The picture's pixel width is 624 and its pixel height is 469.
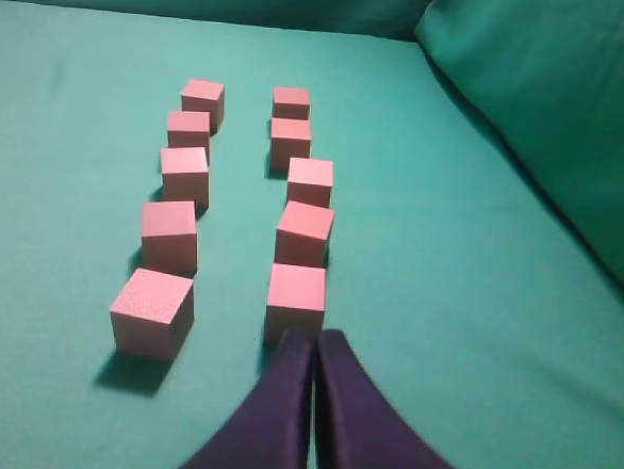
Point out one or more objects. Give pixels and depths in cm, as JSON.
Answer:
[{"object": "cubes", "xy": [311, 176], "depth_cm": 35.5}, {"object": "teal-green table", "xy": [452, 240], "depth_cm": 36.7}]

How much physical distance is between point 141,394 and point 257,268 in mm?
102

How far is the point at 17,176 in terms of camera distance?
1.184 feet

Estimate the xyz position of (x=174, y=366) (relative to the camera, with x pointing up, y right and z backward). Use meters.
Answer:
(-0.064, -0.067, -0.261)

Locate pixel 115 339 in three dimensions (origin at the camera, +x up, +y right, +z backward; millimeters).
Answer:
(-51, -95, -258)

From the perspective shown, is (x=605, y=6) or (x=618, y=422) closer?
(x=618, y=422)

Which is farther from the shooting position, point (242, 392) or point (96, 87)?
point (96, 87)

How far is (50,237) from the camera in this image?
0.32 meters

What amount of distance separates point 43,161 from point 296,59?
1.019 ft

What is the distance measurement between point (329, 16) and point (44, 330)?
554 mm

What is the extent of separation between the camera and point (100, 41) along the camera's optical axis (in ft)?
1.82

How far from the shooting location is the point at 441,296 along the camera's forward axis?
32.3 cm

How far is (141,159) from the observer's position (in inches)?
15.50

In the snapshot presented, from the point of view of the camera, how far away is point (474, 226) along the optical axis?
38.3cm

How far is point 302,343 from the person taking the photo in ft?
0.35

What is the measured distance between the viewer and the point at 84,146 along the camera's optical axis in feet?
1.30

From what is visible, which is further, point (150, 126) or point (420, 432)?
point (150, 126)

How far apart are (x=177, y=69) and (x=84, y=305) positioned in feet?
1.03
